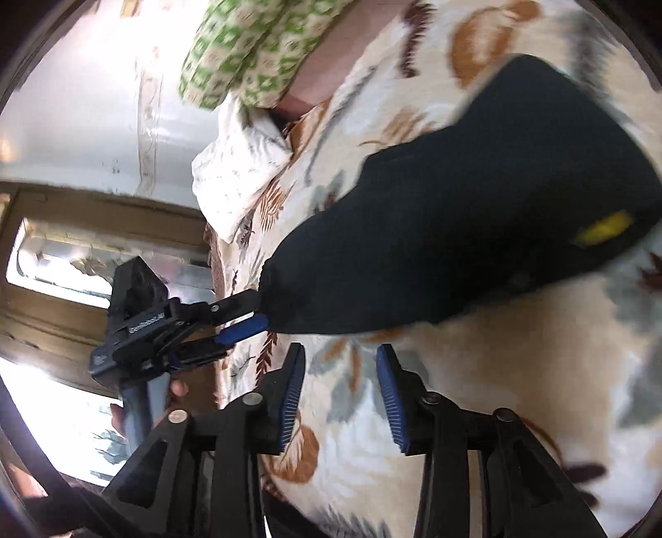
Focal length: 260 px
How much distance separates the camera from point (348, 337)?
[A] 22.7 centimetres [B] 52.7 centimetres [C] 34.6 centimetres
[A]
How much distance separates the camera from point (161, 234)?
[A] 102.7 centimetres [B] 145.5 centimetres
[A]
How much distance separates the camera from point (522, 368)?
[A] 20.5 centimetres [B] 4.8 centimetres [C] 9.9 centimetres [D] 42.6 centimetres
[C]
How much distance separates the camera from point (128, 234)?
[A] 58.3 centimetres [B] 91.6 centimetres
[B]
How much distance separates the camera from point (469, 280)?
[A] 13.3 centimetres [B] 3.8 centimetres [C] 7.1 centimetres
[A]
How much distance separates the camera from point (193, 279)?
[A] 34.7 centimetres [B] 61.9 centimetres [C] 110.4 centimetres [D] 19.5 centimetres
[C]
